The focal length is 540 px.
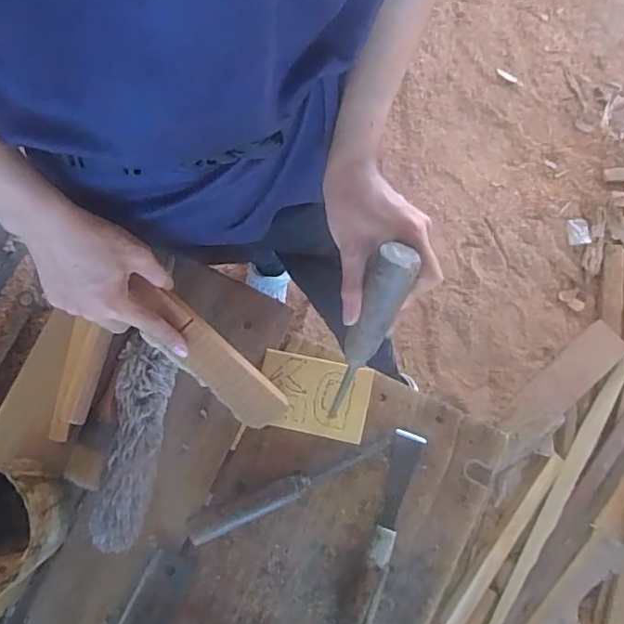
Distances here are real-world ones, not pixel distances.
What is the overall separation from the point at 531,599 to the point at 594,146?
1.273 meters

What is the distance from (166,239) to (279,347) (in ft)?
0.603

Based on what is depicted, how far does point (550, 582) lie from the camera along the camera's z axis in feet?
4.593

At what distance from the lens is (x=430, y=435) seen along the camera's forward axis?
0.639m

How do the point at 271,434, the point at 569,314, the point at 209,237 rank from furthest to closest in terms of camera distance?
1. the point at 569,314
2. the point at 271,434
3. the point at 209,237

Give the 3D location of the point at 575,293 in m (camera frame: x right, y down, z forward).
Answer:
(0.730, -0.052, 1.565)

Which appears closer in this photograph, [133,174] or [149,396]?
[133,174]

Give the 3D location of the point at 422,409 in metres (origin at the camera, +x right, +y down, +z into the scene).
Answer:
(0.126, 0.113, 0.644)

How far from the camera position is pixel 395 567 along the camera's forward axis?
2.015ft

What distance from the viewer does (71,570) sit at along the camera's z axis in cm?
59.1

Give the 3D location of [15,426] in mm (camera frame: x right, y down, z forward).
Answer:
(-342, 131, 605)

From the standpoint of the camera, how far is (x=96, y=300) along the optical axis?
0.466 meters

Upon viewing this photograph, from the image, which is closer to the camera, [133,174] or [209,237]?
[133,174]

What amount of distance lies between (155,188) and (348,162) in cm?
17.1

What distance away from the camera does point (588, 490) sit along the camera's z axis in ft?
4.749

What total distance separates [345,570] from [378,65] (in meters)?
0.513

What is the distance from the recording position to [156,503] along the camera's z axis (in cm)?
60.6

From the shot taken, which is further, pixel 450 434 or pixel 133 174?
pixel 450 434

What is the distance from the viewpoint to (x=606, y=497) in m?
1.435

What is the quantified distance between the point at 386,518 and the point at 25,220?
0.478 meters

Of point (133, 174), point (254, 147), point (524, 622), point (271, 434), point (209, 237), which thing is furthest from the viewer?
point (524, 622)

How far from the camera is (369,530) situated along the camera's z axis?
61.6 centimetres

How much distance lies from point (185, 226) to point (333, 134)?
0.545ft
